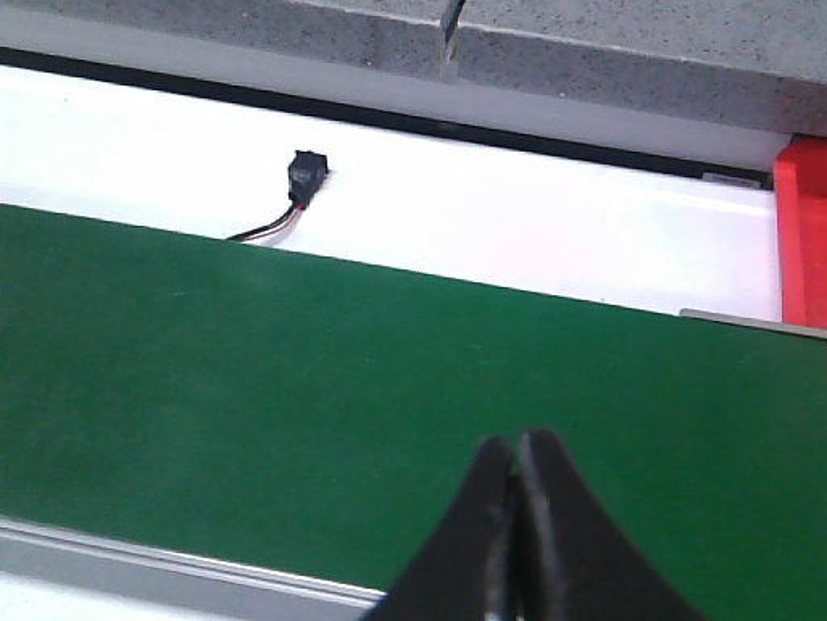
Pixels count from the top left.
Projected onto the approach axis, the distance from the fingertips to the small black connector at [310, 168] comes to 0.399 meters.
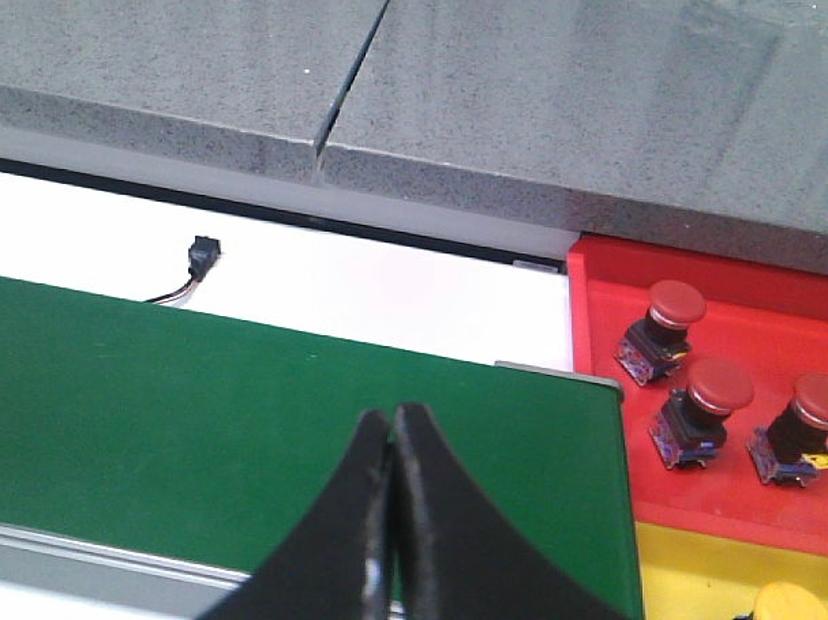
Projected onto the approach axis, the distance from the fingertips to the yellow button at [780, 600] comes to 0.146 meters.
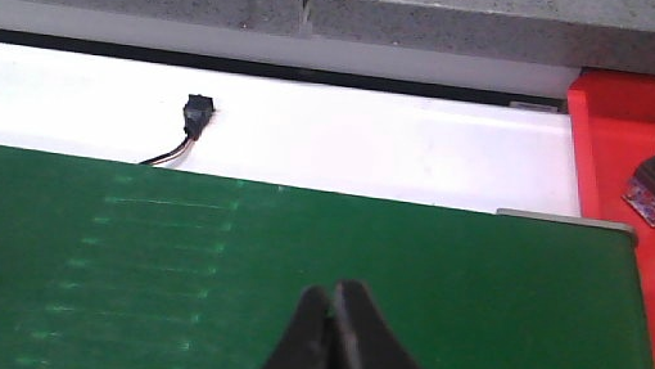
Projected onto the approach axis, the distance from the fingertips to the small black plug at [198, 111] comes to 0.401 meters.
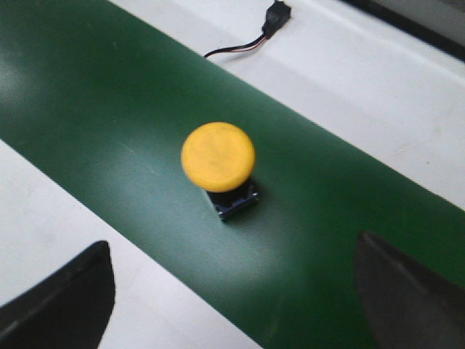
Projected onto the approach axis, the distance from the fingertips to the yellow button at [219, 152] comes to 0.064 meters.
